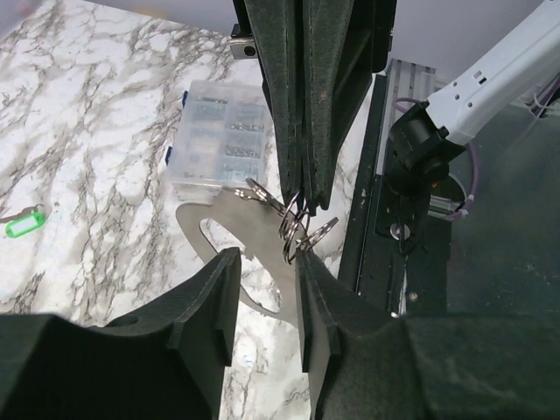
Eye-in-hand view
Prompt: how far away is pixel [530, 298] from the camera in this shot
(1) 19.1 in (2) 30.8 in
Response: (1) 19.1 in

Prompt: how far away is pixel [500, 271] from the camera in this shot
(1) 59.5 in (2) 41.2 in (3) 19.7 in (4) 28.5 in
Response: (3) 19.7 in

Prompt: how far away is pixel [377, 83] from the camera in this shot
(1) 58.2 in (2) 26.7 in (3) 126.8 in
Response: (2) 26.7 in

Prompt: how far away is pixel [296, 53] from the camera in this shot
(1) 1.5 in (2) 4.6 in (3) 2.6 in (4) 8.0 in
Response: (2) 4.6 in

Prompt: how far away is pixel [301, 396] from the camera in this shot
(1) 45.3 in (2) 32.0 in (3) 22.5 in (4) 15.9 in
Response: (4) 15.9 in

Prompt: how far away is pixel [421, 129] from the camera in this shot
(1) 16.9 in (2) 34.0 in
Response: (1) 16.9 in

